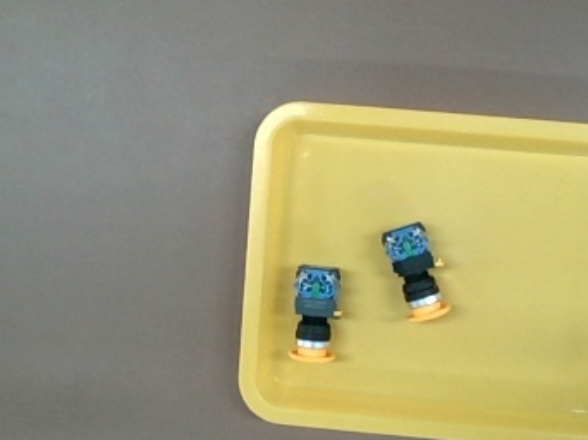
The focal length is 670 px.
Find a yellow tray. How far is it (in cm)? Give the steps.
Pixel: (542, 212)
Endpoints: (440, 438), (467, 116)
Apparent size = √((467 - 440)² + (438 - 116)²) = 323 px
Actual size ≈ 26.5 cm
Depth = focal length × actual size / apparent size = 670 × 26.5 / 323 = 55.0 cm
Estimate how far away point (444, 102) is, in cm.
55.4
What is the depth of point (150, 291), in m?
0.580
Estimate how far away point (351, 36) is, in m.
0.555
